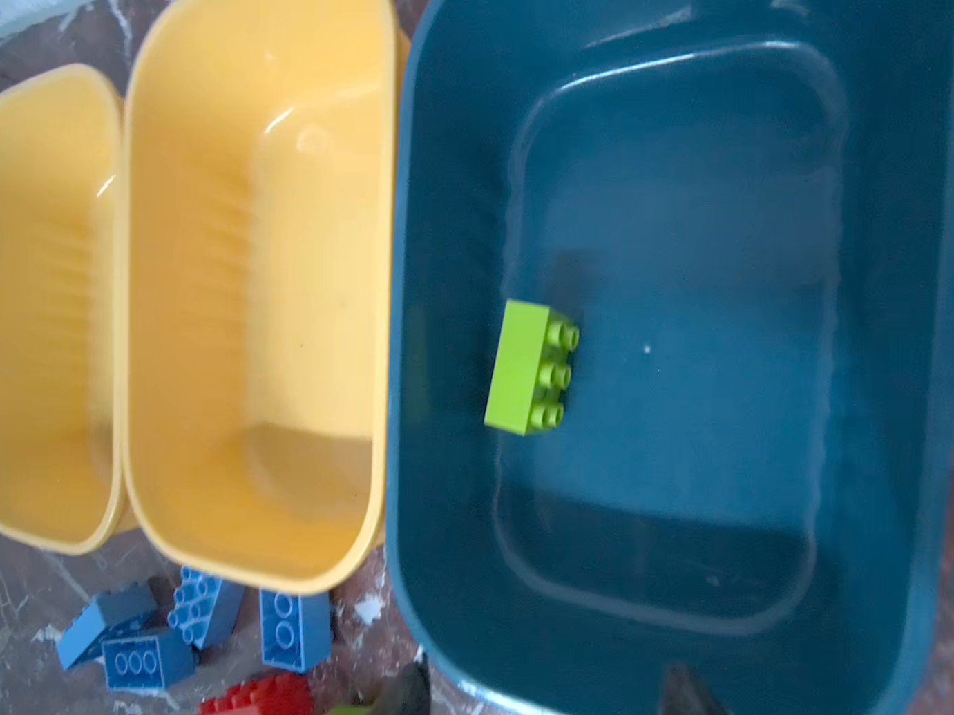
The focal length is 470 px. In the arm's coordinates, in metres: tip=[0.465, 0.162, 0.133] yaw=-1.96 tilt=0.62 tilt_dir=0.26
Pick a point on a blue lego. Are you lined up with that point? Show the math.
Blue lego: pixel (116, 614)
Where the gripper would land, going straight down: (638, 547)
Error right in the image ≈ -0.345 m
Error up in the image ≈ -0.069 m
Image right, in the arm's axes = (cos(yaw), sin(yaw)) = (cos(-1.96), sin(-1.96)) = (-0.379, -0.925)
Image up, in the arm's axes = (-sin(yaw), cos(yaw)) = (0.925, -0.379)
Move = error right × image right + error up × image up = -0.345 × (-0.379, -0.925) + (-0.069) × (0.925, -0.379) = (0.067, 0.345) m
New position = tip + move = (0.465, 0.162) + (0.067, 0.345) = (0.532, 0.507) m
Length of the move = √(0.067² + 0.345²) = 0.351 m
Lined up (within 0.02 m)? 0.351 ≥ 0.02, so no
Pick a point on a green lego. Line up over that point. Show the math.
Green lego: pixel (539, 338)
Where the gripper would land, going straight down: (638, 547)
Error right in the image ≈ -0.032 m
Error up in the image ≈ 0.081 m
Image right, in the arm's axes = (cos(yaw), sin(yaw)) = (cos(-1.96), sin(-1.96)) = (-0.379, -0.925)
Image up, in the arm's axes = (-sin(yaw), cos(yaw)) = (0.925, -0.379)
Move = error right × image right + error up × image up = -0.032 × (-0.379, -0.925) + 0.081 × (0.925, -0.379) = (0.087, -0.001) m
New position = tip + move = (0.465, 0.162) + (0.087, -0.001) = (0.552, 0.161) m
Length of the move = √(0.087² + (-0.001)²) = 0.087 m
Lined up before moving (within 0.02 m)? 0.087 ≥ 0.02, so no
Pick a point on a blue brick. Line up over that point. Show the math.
Blue brick: pixel (208, 599)
Where the gripper would land, going straight down: (638, 547)
Error right in the image ≈ -0.258 m
Error up in the image ≈ -0.050 m
Image right, in the arm's axes = (cos(yaw), sin(yaw)) = (cos(-1.96), sin(-1.96)) = (-0.379, -0.925)
Image up, in the arm's axes = (-sin(yaw), cos(yaw)) = (0.925, -0.379)
Move = error right × image right + error up × image up = -0.258 × (-0.379, -0.925) + (-0.050) × (0.925, -0.379) = (0.052, 0.258) m
New position = tip + move = (0.465, 0.162) + (0.052, 0.258) = (0.517, 0.420) m
Length of the move = √(0.052² + 0.258²) = 0.263 m
Lined up before moving (within 0.02 m)? 0.263 ≥ 0.02, so no
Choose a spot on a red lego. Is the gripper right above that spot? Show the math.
Red lego: pixel (259, 709)
Where the gripper would land, going straight down: (638, 547)
Error right in the image ≈ -0.201 m
Error up in the image ≈ -0.095 m
Image right, in the arm's axes = (cos(yaw), sin(yaw)) = (cos(-1.96), sin(-1.96)) = (-0.379, -0.925)
Image up, in the arm's axes = (-sin(yaw), cos(yaw)) = (0.925, -0.379)
Move = error right × image right + error up × image up = -0.201 × (-0.379, -0.925) + (-0.095) × (0.925, -0.379) = (-0.012, 0.222) m
New position = tip + move = (0.465, 0.162) + (-0.012, 0.222) = (0.453, 0.384) m
Length of the move = √((-0.012)² + 0.222²) = 0.222 m
Lined up (within 0.02 m)? 0.222 ≥ 0.02, so no
